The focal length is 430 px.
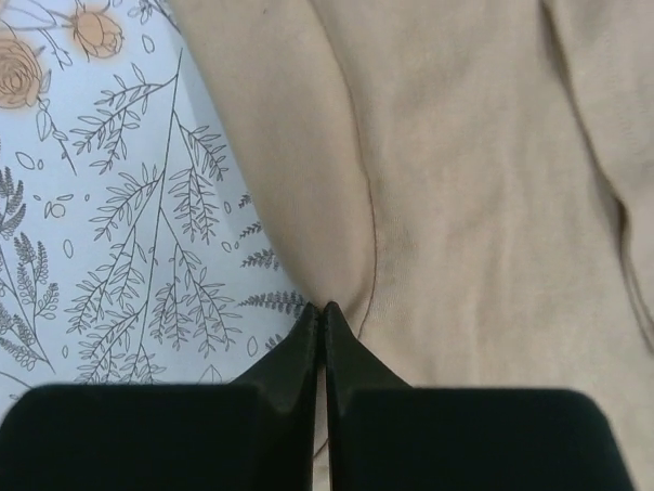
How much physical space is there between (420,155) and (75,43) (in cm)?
14.6

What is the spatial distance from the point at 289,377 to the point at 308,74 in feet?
0.404

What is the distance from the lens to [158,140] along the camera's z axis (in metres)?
0.176

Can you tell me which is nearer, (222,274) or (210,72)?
(210,72)

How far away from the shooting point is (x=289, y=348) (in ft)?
0.326

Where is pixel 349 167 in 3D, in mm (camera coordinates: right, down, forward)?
(9, -31, 170)

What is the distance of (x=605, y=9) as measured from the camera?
0.155 meters

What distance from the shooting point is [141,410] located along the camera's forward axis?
0.033m

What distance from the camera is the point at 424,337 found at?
0.188 meters

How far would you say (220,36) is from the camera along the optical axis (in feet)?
0.536

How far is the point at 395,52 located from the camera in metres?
0.171

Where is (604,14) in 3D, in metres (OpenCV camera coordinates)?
(0.101, -0.084, 0.155)

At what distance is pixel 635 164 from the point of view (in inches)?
6.75

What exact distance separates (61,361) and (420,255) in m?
0.167

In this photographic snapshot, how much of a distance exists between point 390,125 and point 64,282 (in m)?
0.155

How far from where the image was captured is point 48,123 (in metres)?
0.174

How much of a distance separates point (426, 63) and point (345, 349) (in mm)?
128

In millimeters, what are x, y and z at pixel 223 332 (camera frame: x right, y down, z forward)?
(-46, 39, 189)

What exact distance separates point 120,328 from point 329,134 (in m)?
0.124
